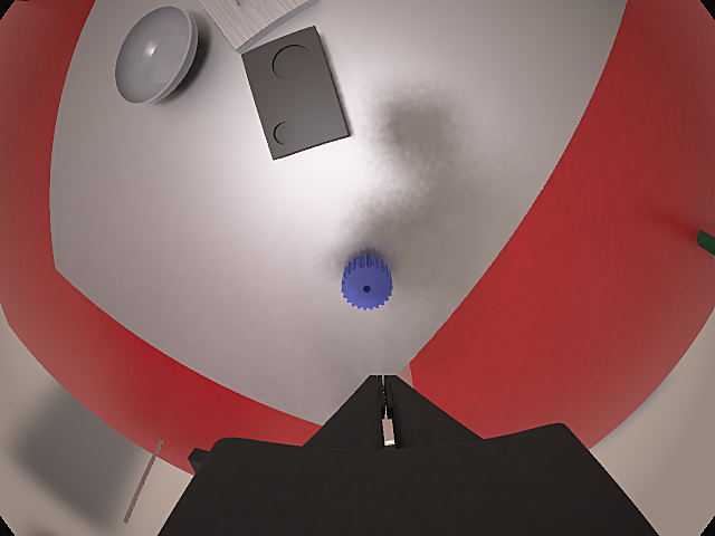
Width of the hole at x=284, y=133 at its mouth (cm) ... 1.6 cm
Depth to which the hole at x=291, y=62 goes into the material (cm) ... 0.3 cm
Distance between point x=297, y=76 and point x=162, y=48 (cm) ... 14.5 cm
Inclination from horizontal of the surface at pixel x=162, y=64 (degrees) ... 0°
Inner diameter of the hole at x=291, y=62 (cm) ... 2.7 cm
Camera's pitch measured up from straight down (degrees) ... 26°
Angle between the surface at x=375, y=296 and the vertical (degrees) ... 89°
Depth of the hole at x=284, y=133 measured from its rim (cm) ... 0.4 cm
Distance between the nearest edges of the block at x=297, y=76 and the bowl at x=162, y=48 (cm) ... 4.2 cm
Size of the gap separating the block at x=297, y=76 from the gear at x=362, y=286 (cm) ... 9.2 cm
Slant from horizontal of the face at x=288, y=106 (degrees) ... 0°
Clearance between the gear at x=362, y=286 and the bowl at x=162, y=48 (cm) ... 20.2 cm
